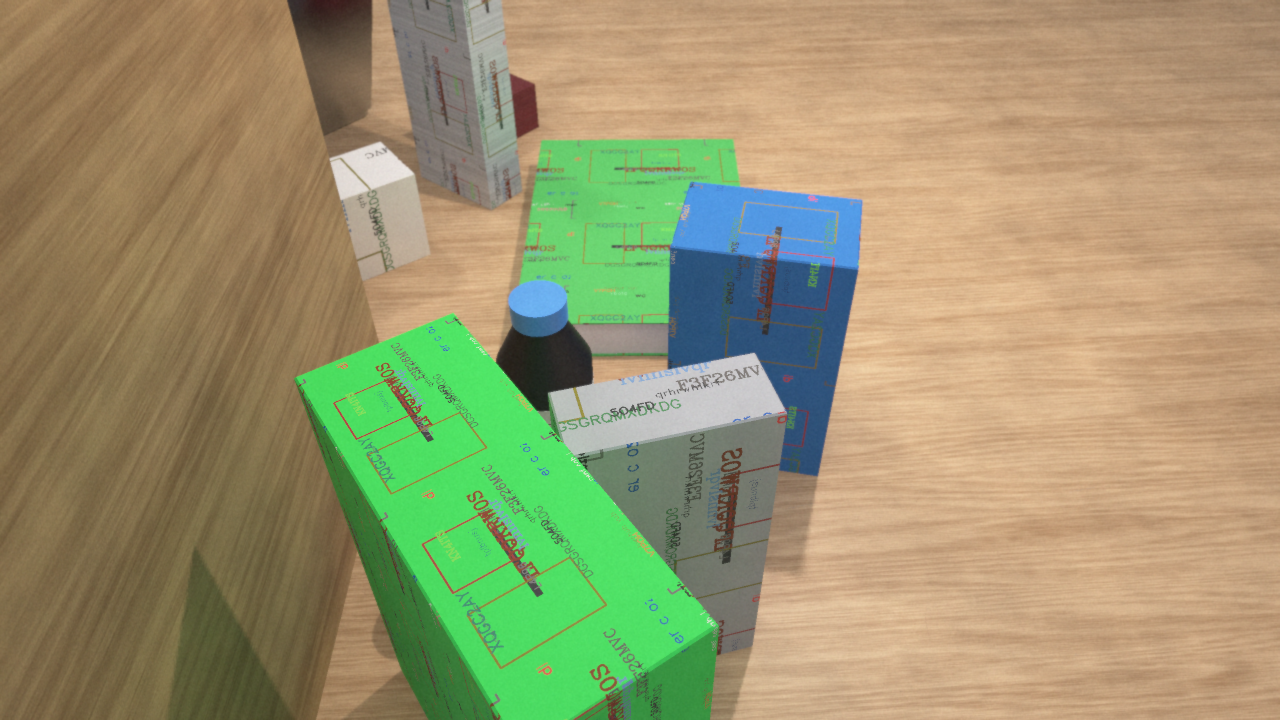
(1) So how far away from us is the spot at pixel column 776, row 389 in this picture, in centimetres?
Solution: 52 centimeters
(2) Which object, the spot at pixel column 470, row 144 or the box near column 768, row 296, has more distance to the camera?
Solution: The spot at pixel column 470, row 144
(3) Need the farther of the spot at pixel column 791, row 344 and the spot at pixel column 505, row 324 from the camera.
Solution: The spot at pixel column 505, row 324
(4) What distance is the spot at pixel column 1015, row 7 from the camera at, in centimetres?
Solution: 108 centimeters
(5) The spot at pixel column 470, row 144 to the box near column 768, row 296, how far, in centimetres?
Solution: 36 centimeters
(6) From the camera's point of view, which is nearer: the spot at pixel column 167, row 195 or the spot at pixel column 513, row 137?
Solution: The spot at pixel column 167, row 195
